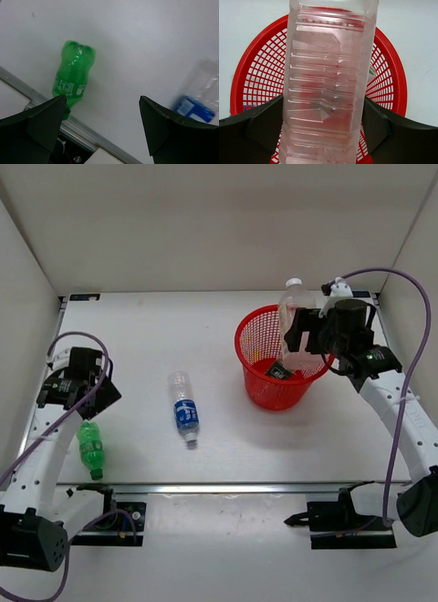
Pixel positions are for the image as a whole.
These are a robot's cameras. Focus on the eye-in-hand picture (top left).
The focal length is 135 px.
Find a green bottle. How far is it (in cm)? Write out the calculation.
Location: (73, 76)
Edge pixels: (55, 76), (85, 86)
Apparent size = sqrt((85 - 55)^2 + (86 - 76)^2) = 32 px
True size ≈ 5.7 cm
Depth = focal length * true size / apparent size = 135 * 5.7 / 32 = 24.0 cm
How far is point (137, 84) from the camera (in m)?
0.302
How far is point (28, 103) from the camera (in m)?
0.306
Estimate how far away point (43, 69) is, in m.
0.287
